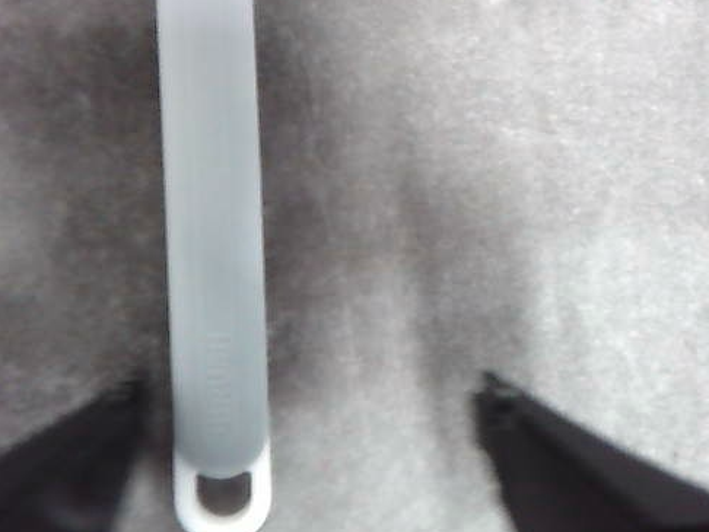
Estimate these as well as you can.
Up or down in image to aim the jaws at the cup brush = Up.
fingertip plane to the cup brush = 8mm.
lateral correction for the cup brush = Left.
